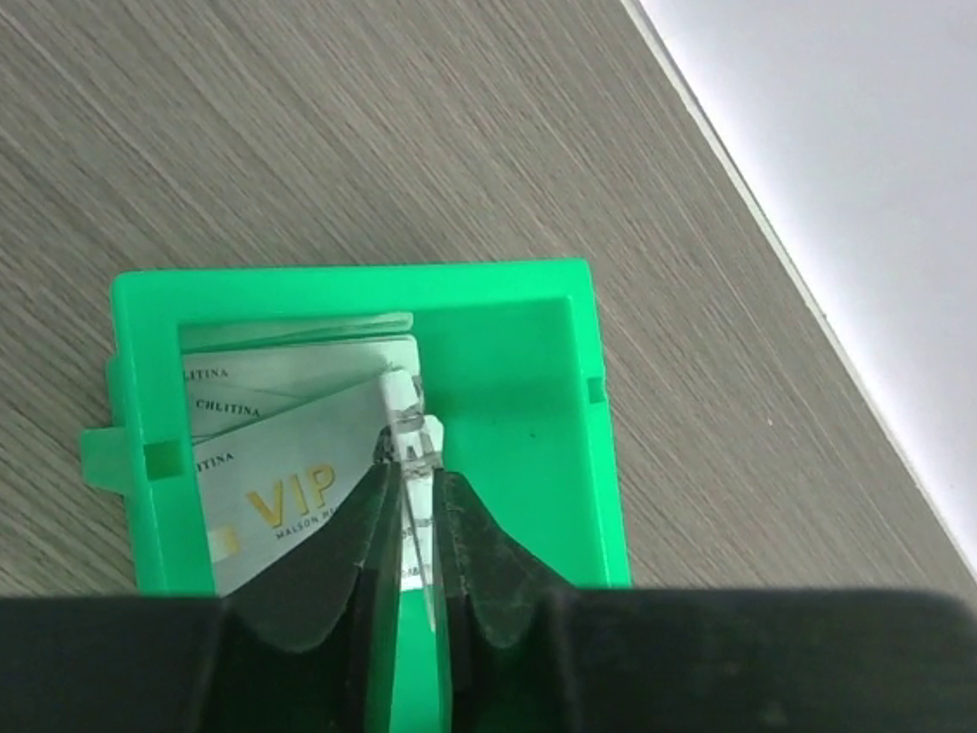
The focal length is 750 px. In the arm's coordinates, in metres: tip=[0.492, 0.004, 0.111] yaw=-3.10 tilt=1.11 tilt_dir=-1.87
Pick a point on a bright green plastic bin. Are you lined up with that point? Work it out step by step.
Bright green plastic bin: at (526, 356)
Spot straight below the gripper: (262, 492)
Error right in the image ≈ 0.059 m
Error up in the image ≈ 0.038 m
Image right, in the arm's axes = (cos(yaw), sin(yaw)) = (cos(-3.10), sin(-3.10)) = (-0.999, -0.042)
Image up, in the arm's axes = (-sin(yaw), cos(yaw)) = (0.042, -0.999)
Move = error right × image right + error up × image up = 0.059 × (-0.999, -0.042) + 0.038 × (0.042, -0.999) = (-0.057, -0.040) m
Goal = tip + move = (0.492, 0.004) + (-0.057, -0.040) = (0.435, -0.036) m
Length of the move = √((-0.057)² + (-0.040)²) = 0.070 m
Lined up (within 0.02 m)? 0.070 ≥ 0.02, so no
